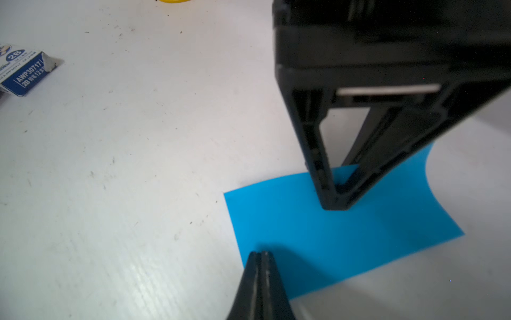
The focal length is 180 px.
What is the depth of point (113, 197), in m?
0.12
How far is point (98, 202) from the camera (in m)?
0.12
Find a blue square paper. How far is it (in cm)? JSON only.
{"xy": [346, 238], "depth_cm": 10.4}
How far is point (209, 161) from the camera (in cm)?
13.0
